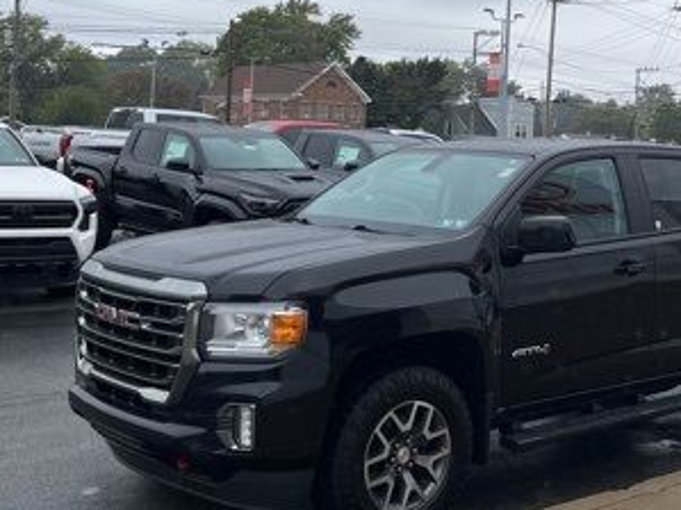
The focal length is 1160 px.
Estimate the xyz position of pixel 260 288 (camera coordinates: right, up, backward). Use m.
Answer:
(-0.32, -0.13, -4.80)

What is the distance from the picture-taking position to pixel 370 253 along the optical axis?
199 inches

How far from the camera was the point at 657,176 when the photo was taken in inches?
249

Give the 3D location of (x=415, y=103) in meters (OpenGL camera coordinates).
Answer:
(4.85, 9.80, -74.85)

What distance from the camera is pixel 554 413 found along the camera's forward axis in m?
5.74

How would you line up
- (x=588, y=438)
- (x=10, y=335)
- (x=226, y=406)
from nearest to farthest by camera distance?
(x=226, y=406)
(x=588, y=438)
(x=10, y=335)

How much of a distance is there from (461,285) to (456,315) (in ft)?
0.49

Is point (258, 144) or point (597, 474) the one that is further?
point (258, 144)

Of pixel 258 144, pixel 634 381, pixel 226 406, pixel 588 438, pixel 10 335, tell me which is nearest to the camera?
pixel 226 406

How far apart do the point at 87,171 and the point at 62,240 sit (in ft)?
15.2

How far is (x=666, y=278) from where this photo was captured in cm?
611

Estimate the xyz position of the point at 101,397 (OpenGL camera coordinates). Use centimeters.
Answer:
(-106, -63, -545)

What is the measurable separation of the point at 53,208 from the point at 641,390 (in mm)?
6660

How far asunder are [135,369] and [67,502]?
0.98 m

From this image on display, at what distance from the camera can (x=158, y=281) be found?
16.6ft

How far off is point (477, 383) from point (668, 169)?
196 cm

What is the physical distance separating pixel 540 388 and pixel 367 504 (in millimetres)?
1114

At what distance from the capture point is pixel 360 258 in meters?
5.00

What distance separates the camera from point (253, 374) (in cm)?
474

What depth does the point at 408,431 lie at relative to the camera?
5.08m

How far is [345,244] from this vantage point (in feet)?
17.3

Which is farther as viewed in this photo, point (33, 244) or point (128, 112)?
point (128, 112)

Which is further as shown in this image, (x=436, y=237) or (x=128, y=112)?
(x=128, y=112)
